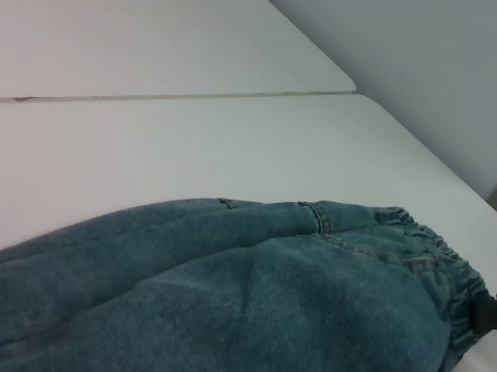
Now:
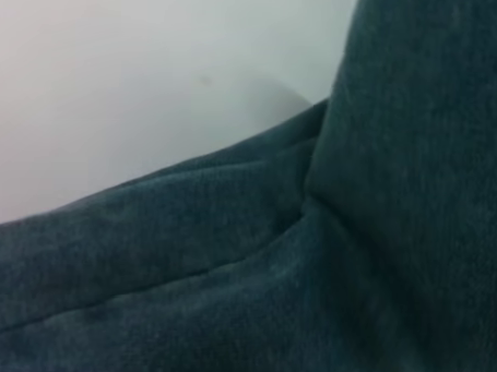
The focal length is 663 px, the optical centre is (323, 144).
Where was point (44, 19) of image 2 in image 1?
[170, 193]
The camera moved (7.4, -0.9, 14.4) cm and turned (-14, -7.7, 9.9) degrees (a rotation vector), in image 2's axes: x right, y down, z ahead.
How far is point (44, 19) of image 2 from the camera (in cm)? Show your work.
Same point in image 1: (170, 193)
Lens distortion: small
Corrected for the turn = (170, 193) rotated by (14, 7.7, -9.9) degrees = (257, 49)
Disparity in x = 257 - 44 = 213 px
Pixels from centre = 257 - 323 = -66 px
Depth = (focal length × move right - pixels from centre × move ahead) / disparity = (663 × 7.4 - (-66) × 14.4) / 213 = (4906.2 - (-950.4)) / 213 = 5856.6 / 213 = 27.5 cm
